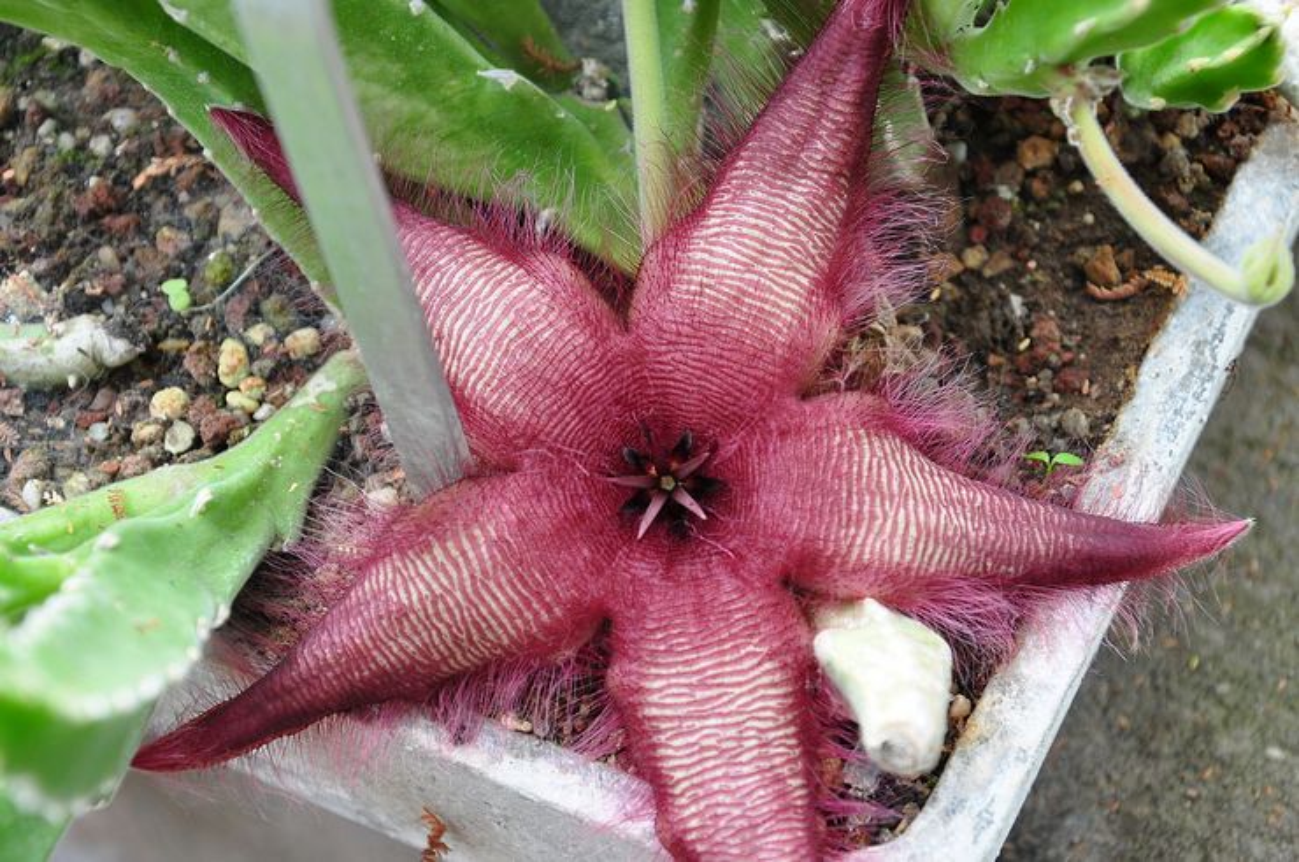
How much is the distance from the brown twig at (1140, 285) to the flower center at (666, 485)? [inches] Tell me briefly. Around 4.8 in.
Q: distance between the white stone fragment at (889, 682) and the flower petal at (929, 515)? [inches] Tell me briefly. Roughly 1.4 in.
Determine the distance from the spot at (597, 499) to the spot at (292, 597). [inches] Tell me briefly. roughly 2.7 in
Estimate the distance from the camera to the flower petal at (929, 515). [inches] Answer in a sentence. It's about 13.5 in away.
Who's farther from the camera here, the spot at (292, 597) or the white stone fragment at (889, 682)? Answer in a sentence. I think the spot at (292, 597).
